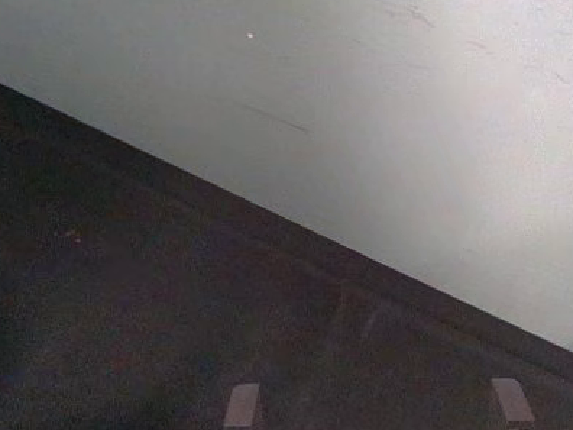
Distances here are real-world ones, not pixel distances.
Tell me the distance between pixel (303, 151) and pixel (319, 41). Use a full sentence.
The distance of pixel (303, 151) from pixel (319, 41) is about 141 millimeters.

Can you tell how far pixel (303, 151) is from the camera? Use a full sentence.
Pixel (303, 151) is at a depth of 735 millimeters.

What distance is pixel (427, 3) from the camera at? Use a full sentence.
The distance from the camera to pixel (427, 3) is 604 millimeters.

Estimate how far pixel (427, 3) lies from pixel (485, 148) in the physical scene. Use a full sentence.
The direct distance between pixel (485, 148) and pixel (427, 3) works out to 176 millimeters.

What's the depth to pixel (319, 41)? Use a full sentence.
Pixel (319, 41) appears at a camera distance of 669 millimeters.

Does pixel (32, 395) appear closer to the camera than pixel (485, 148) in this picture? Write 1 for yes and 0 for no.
1

